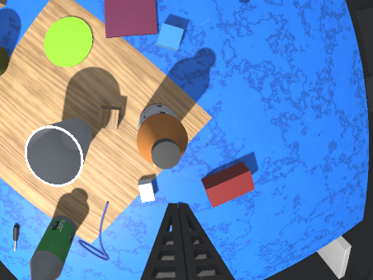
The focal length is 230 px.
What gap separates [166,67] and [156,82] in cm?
3.0

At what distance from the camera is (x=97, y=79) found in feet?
1.176

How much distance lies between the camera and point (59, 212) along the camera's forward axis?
1.356 ft

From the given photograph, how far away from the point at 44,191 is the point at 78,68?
0.250 m

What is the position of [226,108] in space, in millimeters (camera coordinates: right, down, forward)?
(72, -57, 412)

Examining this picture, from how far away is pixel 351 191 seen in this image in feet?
1.775

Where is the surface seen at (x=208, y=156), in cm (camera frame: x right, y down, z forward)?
(4.0, 3.1, 43.2)

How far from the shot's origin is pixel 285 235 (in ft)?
1.751

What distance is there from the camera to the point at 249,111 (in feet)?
1.381

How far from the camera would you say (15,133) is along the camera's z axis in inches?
13.92

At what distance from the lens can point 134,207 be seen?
437mm

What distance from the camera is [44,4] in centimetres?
30.2

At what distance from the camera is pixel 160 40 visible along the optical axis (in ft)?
1.076

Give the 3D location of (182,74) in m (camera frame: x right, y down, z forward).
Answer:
(-0.006, -0.110, 0.382)
